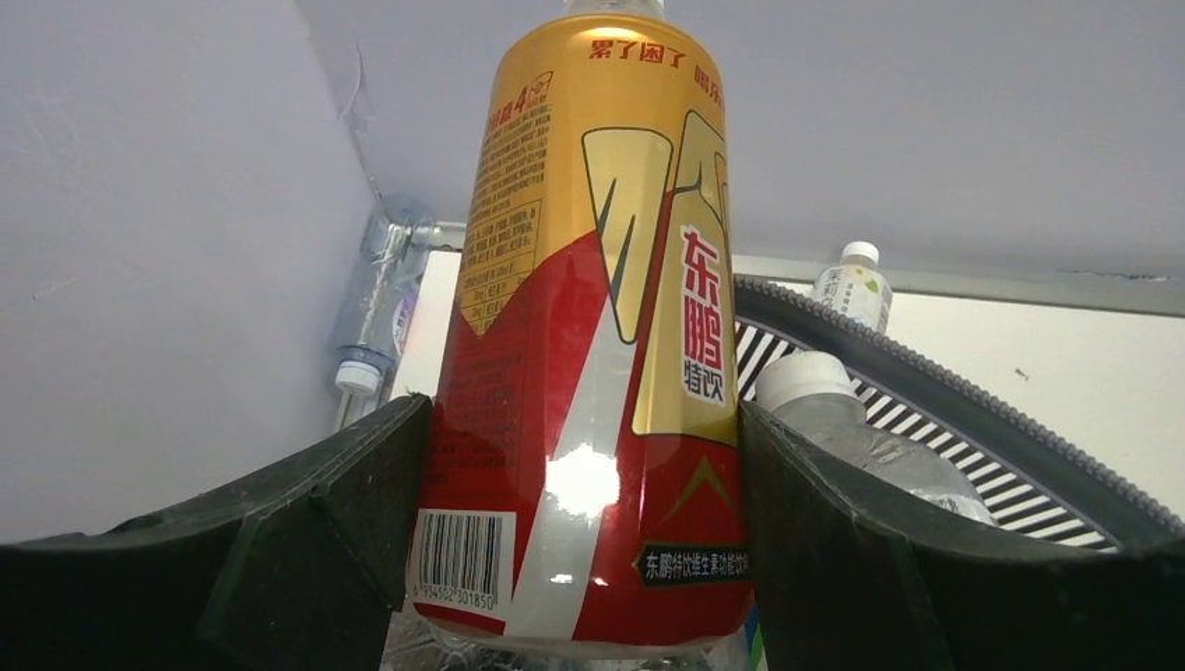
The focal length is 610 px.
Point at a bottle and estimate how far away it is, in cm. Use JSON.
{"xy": [601, 322], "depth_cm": 11.4}
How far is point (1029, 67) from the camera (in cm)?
38.3
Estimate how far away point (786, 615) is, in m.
0.10
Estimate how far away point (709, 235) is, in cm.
13.3
